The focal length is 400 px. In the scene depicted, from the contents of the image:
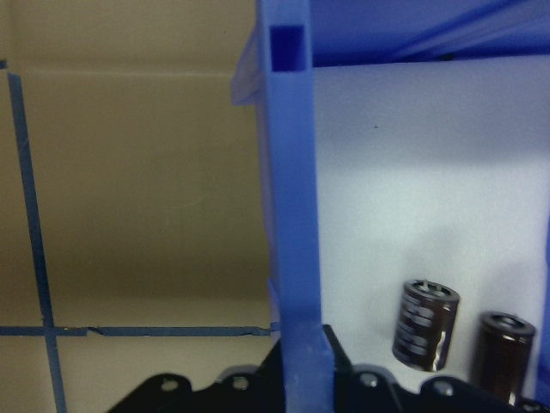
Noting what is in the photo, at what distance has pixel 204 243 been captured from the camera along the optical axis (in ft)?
1.180

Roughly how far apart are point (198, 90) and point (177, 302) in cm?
19.2

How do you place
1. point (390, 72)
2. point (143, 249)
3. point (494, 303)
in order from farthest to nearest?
point (143, 249), point (494, 303), point (390, 72)

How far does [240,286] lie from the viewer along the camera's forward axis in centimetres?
37.0

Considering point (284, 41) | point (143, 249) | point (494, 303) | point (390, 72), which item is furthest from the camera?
point (143, 249)

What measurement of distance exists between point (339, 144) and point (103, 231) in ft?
0.727

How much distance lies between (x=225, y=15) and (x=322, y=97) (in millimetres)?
112

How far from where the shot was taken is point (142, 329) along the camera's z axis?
0.377 metres

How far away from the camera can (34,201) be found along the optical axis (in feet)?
1.131

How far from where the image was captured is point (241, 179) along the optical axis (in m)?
0.347

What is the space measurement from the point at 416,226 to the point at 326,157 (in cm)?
8.7

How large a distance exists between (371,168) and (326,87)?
0.066 meters

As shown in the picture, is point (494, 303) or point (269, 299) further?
point (269, 299)

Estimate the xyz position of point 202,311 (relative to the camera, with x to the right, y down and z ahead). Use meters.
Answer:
(-0.072, 0.100, 0.375)

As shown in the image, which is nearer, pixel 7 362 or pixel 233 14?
pixel 233 14

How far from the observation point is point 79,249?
0.356 metres

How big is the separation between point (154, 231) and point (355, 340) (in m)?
0.195

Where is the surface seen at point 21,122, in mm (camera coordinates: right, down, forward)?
(-213, -69, 329)

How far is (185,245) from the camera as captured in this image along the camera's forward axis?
1.178ft

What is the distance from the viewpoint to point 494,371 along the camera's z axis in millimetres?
291

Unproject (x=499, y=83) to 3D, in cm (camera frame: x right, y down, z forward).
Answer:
(15.2, -8.4, 27.3)

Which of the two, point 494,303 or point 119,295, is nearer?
point 494,303

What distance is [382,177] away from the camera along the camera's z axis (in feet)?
0.949
